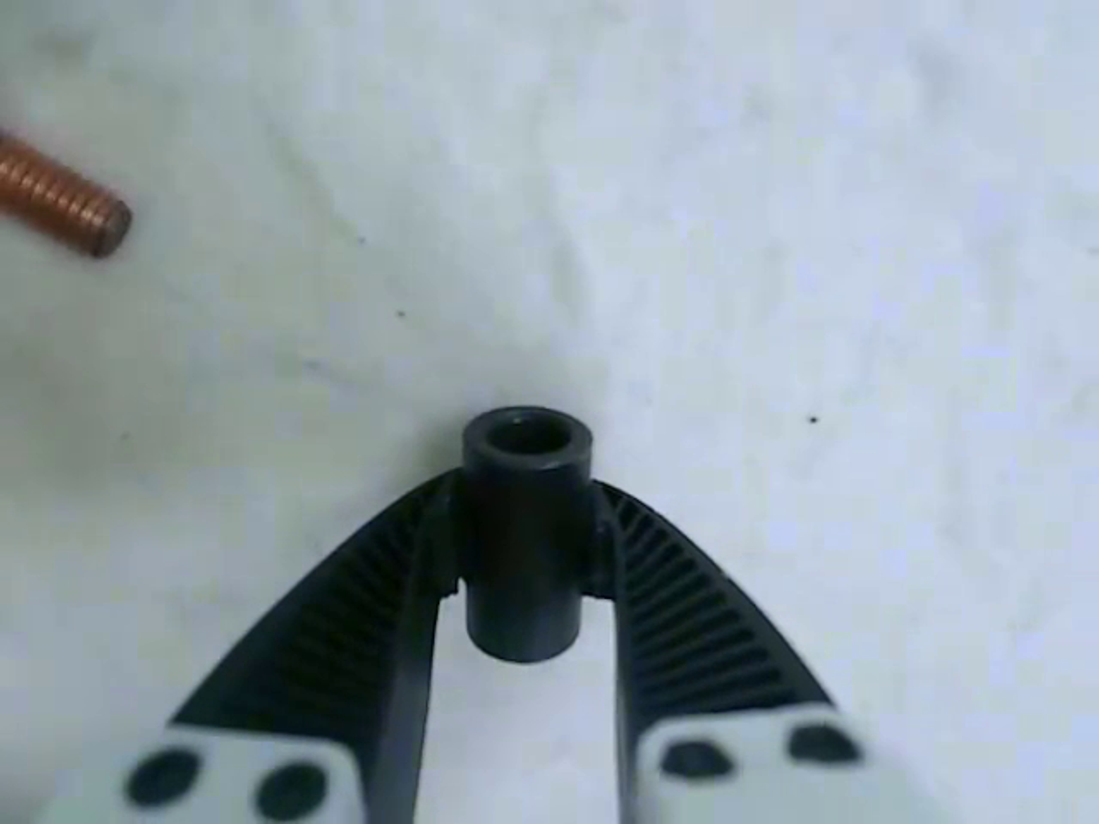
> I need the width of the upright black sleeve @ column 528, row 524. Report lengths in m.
0.022 m
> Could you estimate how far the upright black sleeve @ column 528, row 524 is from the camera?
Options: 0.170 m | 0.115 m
0.115 m
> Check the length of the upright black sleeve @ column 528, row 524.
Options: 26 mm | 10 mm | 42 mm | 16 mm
42 mm
